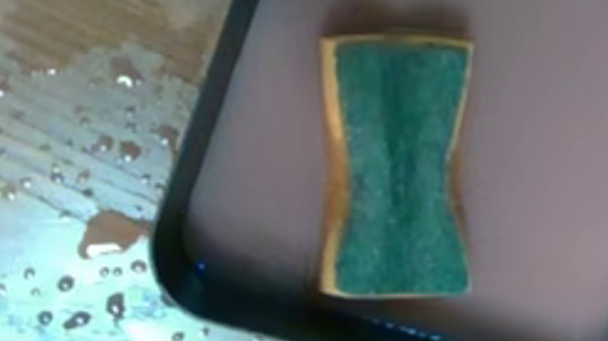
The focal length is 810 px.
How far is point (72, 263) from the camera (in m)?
0.287
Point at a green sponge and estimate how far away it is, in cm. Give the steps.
Pixel: (396, 77)
Endpoints: (396, 35), (396, 295)
Size in the image = 295 - 35 = 260 px
Actual size: about 9.0 cm
Distance = focal length * actual size / size in the image = 810 * 9.0 / 260 = 28.0 cm
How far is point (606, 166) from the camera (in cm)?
32.1
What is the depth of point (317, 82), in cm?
29.7
